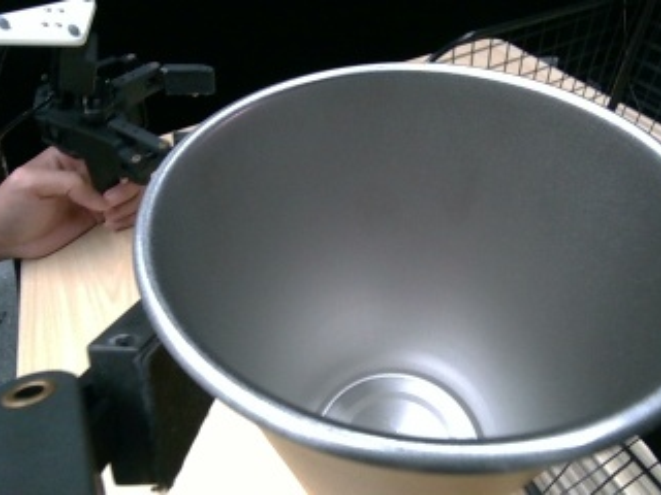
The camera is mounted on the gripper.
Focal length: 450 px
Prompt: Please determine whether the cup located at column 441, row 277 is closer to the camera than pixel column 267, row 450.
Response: yes

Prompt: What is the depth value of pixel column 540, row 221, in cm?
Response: 8.7 centimetres

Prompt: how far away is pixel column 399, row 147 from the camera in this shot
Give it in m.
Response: 0.094 metres

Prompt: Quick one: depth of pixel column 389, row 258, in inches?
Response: 4.6 inches

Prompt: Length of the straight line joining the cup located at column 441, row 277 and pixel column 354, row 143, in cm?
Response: 4.4 centimetres

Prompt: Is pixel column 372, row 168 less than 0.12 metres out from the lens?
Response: yes

